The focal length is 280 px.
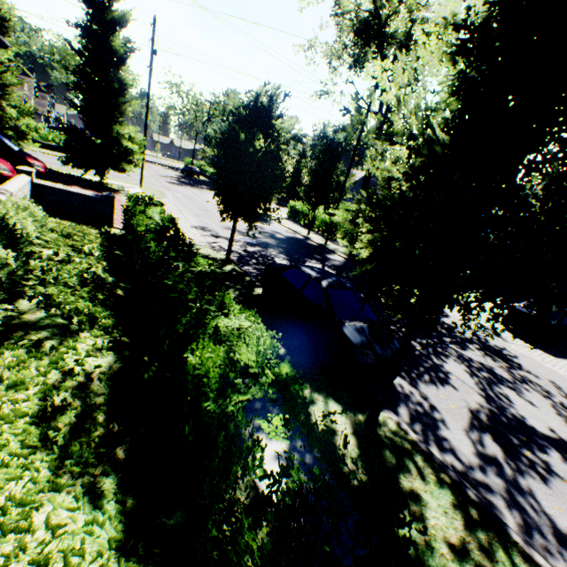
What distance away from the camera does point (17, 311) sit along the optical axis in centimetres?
425

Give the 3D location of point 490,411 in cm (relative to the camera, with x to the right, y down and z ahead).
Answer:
(500, 310, 686)

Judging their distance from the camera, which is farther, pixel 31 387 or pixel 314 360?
pixel 314 360

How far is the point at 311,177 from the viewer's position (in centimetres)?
2031

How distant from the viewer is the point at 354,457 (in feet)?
14.8

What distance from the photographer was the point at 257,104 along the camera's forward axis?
9047 mm

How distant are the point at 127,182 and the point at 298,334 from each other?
23.4 m

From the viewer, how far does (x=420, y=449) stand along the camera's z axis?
5023 mm

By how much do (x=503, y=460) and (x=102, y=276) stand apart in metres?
9.50

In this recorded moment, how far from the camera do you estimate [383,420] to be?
17.9 ft

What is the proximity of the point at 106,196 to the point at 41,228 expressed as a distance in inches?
215

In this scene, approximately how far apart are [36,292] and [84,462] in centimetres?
293

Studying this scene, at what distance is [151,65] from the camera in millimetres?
19688

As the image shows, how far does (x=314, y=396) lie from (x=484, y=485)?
3.13 metres

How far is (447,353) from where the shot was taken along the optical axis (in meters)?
9.26

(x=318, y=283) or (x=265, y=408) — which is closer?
(x=265, y=408)

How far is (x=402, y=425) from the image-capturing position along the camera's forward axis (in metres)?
5.47

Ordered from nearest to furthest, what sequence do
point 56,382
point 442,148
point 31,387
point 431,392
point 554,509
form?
point 31,387, point 56,382, point 442,148, point 554,509, point 431,392

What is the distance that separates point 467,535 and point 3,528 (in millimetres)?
5118

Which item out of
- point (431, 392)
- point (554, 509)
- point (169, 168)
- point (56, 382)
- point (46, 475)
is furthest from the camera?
point (169, 168)

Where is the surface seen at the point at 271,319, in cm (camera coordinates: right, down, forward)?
(-34, 102, 809)

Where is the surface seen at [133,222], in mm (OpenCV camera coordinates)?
(-4593, -1856, 8672)
